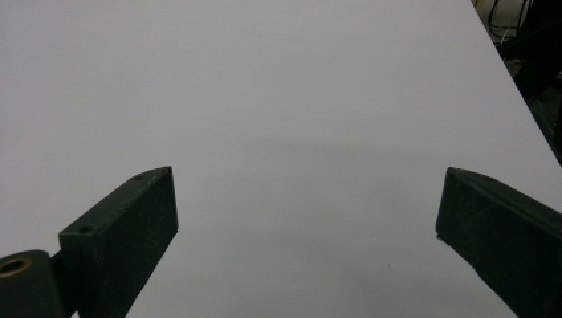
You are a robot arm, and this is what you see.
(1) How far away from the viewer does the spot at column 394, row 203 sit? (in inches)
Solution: 5.7 inches from the camera.
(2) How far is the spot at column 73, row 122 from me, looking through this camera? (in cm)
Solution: I'd say 20.0 centimeters.
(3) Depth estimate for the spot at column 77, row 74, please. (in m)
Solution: Looks like 0.241 meters.
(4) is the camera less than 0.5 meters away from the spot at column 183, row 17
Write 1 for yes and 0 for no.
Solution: 1
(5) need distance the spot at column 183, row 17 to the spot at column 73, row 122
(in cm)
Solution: The distance is about 16.7 centimeters.
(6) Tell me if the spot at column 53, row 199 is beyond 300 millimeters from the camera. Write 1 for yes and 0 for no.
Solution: 0
